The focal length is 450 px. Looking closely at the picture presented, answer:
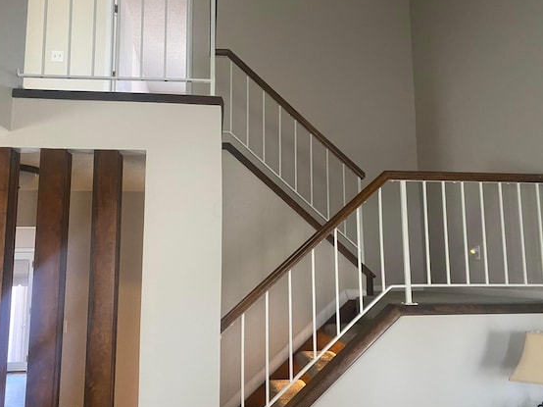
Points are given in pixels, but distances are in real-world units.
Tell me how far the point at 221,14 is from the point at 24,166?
314 centimetres

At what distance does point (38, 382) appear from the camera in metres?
2.37

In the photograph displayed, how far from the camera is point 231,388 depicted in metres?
3.52

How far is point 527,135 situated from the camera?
3181mm

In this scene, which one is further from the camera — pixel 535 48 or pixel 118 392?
pixel 118 392

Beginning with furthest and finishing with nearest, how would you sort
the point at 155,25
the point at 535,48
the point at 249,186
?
the point at 155,25
the point at 249,186
the point at 535,48

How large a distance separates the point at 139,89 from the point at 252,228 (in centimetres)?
392

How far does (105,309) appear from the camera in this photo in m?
2.46

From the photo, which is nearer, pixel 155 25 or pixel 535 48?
pixel 535 48

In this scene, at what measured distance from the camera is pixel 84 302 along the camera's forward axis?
410 centimetres

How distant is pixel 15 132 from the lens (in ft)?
8.05

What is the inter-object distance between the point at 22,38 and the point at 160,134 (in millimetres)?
916

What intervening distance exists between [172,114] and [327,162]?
2286mm

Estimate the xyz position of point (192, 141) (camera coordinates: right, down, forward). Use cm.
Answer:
(-45, -35, 257)

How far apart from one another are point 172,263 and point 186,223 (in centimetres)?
23

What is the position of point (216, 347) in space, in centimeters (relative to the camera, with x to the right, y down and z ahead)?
(-30, 77, 243)

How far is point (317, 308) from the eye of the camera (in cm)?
370

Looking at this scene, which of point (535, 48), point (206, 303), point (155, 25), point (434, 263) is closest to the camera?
point (206, 303)

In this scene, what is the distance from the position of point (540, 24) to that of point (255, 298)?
2.65 meters

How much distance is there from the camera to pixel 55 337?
241cm

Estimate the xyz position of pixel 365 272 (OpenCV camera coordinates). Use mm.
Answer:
(801, 588, 3868)

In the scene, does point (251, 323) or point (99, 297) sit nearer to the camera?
point (99, 297)

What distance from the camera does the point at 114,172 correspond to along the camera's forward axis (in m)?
2.54
